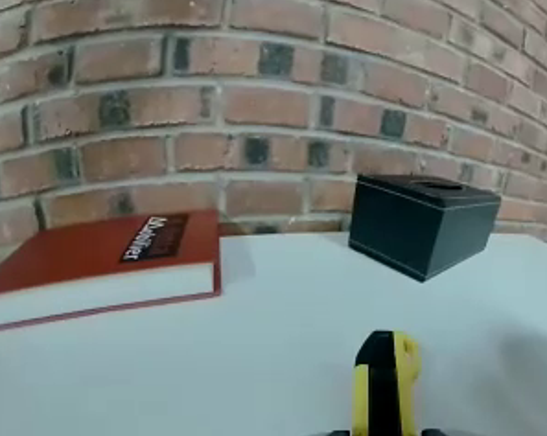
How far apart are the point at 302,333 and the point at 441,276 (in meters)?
0.189

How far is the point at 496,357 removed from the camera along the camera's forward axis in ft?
0.486

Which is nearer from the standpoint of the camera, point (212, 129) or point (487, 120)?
point (212, 129)

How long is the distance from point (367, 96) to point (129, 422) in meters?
0.431

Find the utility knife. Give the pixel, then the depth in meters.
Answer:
(385, 379), 0.096 meters

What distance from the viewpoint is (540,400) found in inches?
4.00

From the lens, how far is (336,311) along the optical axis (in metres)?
0.224

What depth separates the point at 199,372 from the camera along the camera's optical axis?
0.170 meters

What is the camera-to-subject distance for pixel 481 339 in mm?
170

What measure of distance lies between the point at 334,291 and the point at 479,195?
0.752ft

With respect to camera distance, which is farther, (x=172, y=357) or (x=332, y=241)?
(x=332, y=241)

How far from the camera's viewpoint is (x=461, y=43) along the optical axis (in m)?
0.366

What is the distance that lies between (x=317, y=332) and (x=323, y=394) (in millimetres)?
60

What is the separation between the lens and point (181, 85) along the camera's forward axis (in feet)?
1.146

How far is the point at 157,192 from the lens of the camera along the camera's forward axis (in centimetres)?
38.0

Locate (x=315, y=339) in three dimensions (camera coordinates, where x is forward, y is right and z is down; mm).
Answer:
(193, 28, 89)

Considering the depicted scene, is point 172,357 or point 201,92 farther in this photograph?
point 201,92

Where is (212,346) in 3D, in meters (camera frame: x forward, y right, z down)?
(0.193, -0.048, 0.089)
